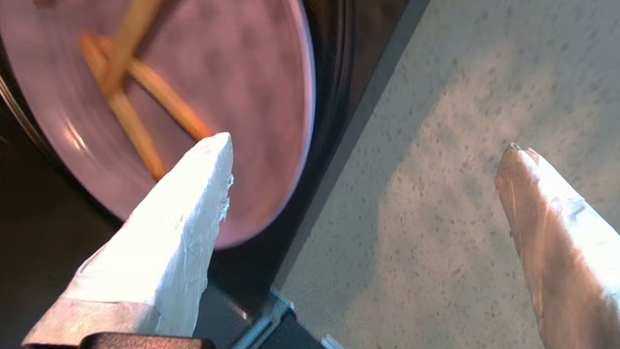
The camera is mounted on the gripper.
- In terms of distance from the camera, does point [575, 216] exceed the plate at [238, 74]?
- Nope.
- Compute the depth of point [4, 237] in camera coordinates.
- 30.9 centimeters.
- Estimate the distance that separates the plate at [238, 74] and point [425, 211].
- 14.8 centimeters.
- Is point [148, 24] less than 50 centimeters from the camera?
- Yep.
